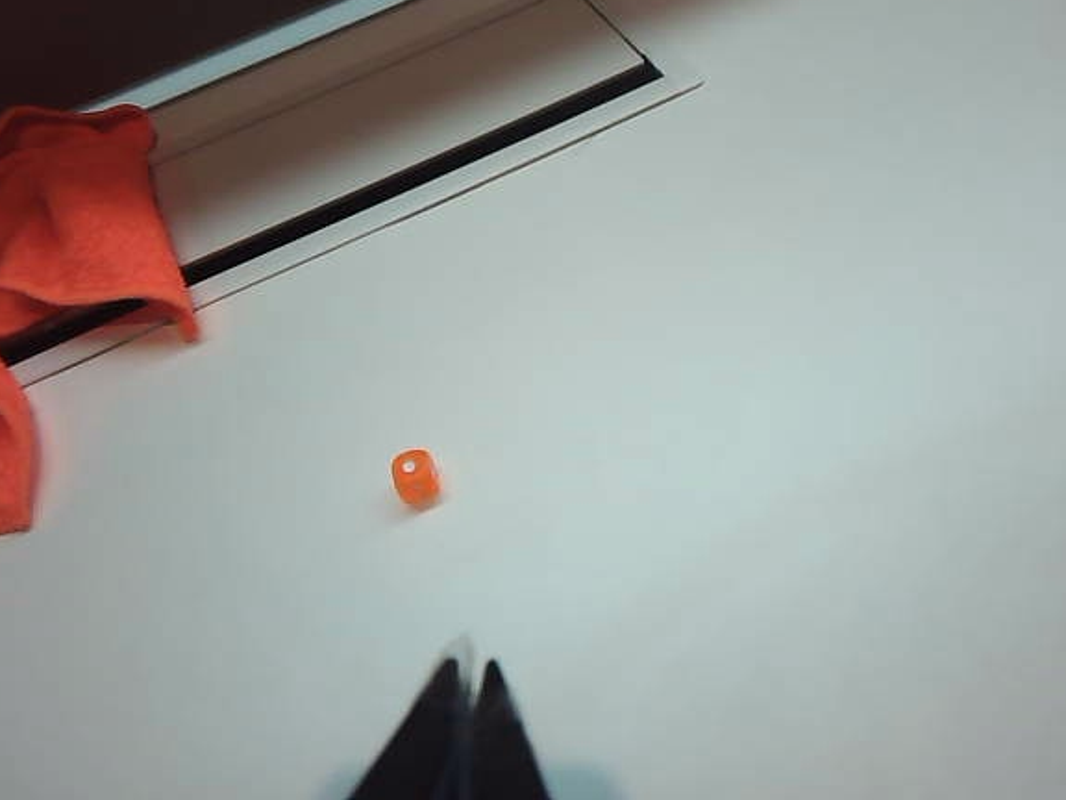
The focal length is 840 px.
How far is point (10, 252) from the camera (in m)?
0.330
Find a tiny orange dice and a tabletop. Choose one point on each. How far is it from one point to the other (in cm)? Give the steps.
Tiny orange dice: pixel (417, 476), depth ≈ 25.1 cm
Tabletop: pixel (406, 180), depth ≈ 35.2 cm
Gap across the image ≈ 11.2 cm
Depth gap = 35.2 - 25.1 = 10.1 cm
Distance = √(gap across the image² + depth gap²) = √(11.2² + 10.1²) = 15.1 cm
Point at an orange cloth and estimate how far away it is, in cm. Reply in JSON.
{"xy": [52, 245], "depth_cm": 33.1}
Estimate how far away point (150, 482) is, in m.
0.283
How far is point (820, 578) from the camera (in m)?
0.223
